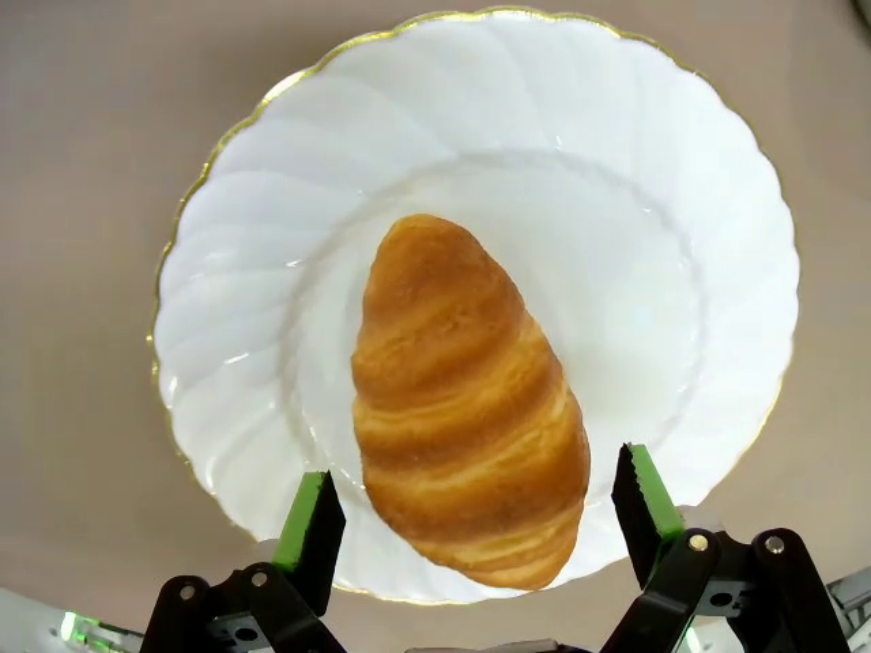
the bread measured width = 6.2 centimetres.
